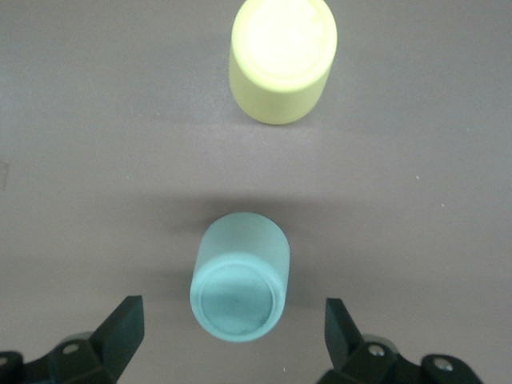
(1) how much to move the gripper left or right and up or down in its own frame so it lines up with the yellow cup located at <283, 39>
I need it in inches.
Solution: right by 1.0 in / up by 5.5 in
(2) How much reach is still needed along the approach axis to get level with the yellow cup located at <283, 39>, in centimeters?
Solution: about 1.5 cm
